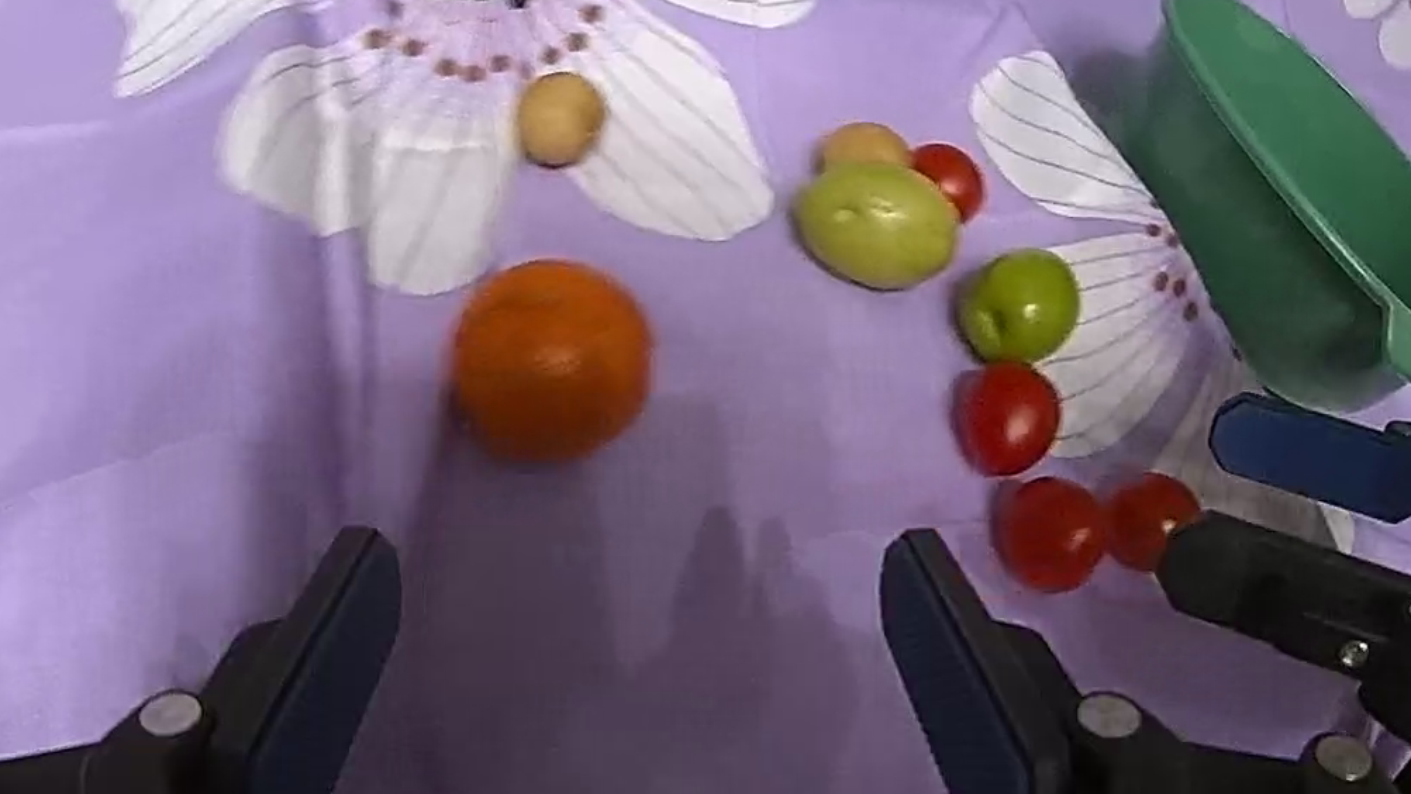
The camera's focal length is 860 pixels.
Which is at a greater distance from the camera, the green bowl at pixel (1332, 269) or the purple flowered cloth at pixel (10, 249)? The green bowl
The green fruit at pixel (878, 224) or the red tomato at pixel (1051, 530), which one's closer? The red tomato
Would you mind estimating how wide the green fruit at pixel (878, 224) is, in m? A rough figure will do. 0.05m
